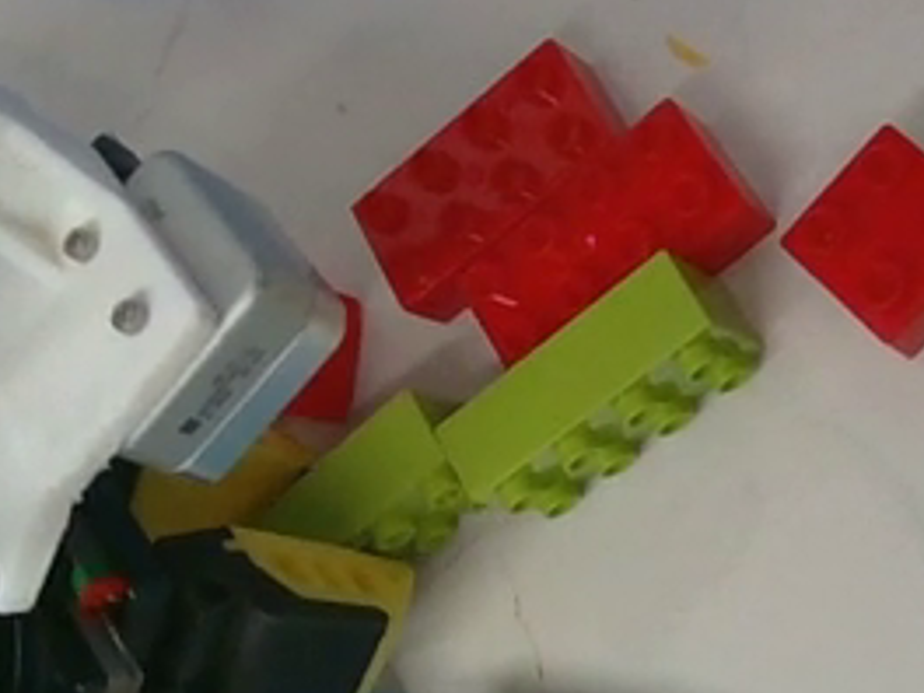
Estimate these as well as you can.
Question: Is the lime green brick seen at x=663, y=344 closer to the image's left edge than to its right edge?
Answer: no

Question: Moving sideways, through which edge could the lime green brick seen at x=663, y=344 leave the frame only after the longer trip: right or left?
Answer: left

